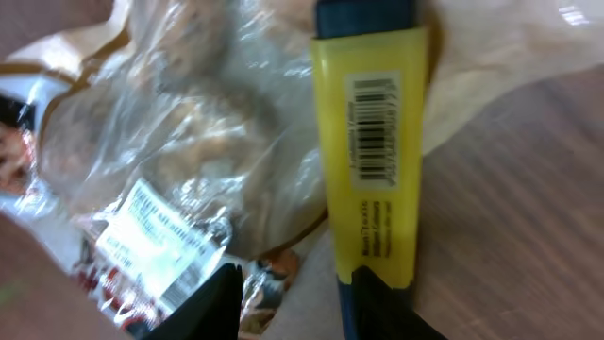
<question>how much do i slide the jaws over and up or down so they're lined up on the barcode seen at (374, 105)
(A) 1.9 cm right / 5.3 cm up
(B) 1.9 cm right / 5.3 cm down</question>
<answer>A</answer>
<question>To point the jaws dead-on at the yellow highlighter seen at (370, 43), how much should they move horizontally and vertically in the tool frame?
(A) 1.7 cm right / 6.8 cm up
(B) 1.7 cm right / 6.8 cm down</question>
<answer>A</answer>
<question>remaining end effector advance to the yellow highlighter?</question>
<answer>0.8 cm</answer>
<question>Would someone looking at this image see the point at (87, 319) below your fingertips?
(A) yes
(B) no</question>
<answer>A</answer>
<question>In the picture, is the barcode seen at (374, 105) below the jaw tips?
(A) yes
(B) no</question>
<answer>B</answer>
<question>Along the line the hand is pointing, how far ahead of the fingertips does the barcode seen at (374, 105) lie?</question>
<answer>0.6 cm</answer>
